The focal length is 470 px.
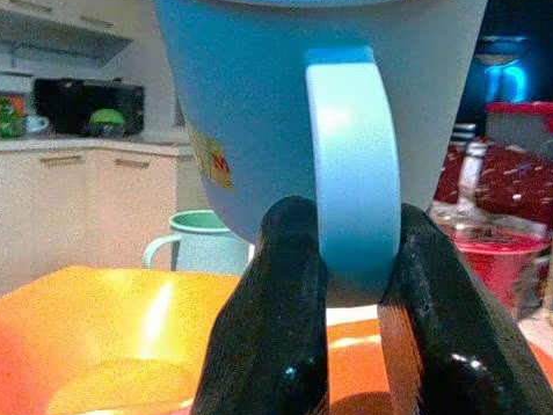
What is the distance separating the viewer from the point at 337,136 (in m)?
0.073

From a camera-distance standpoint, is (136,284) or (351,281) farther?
(136,284)

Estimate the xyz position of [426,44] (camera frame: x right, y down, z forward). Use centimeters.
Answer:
(3.0, -3.3, 9.1)

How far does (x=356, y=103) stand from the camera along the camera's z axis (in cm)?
7.6

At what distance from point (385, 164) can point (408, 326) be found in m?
0.024

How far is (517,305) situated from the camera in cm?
40.2

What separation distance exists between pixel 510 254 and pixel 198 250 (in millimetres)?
270

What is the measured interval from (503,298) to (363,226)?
37.7 centimetres

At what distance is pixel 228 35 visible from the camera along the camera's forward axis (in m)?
0.092

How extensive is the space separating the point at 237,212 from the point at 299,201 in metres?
0.044

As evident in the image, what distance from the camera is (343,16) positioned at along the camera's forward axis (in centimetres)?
8.3

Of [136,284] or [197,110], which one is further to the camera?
[136,284]

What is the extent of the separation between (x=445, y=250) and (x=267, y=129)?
51 millimetres

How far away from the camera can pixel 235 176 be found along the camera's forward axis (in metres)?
0.124

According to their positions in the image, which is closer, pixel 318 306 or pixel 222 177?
pixel 318 306

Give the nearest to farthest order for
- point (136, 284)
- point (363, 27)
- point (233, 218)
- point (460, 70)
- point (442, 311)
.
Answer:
point (442, 311)
point (363, 27)
point (460, 70)
point (233, 218)
point (136, 284)

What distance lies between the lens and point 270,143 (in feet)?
0.358

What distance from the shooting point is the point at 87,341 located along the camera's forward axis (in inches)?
12.71

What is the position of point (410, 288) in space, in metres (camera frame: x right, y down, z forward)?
(0.020, 0.012, 0.068)

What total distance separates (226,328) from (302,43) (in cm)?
5.3

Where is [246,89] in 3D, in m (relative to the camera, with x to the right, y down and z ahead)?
(-0.006, -0.025, 0.100)

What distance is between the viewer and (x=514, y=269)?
1.257 feet

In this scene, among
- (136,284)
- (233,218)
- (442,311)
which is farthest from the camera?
(136,284)
